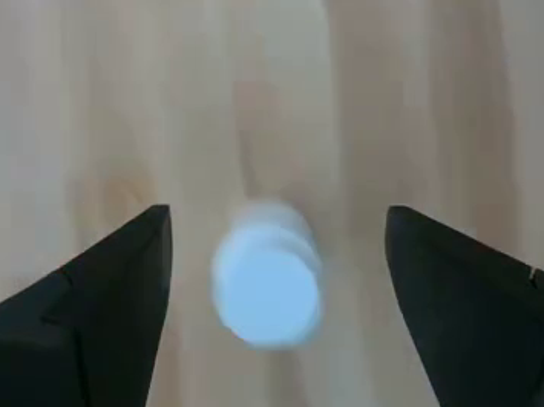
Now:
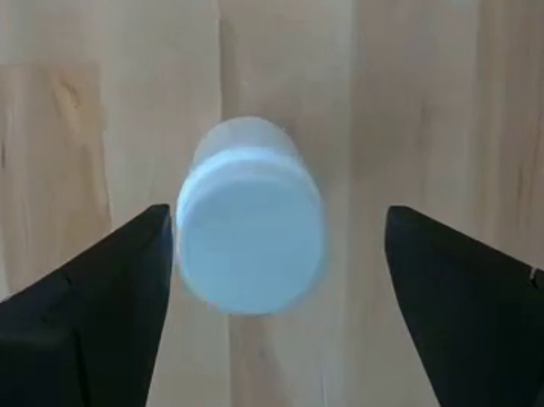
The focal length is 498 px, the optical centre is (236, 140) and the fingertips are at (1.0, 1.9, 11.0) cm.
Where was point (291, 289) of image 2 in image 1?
[299, 320]
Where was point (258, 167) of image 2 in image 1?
[271, 234]
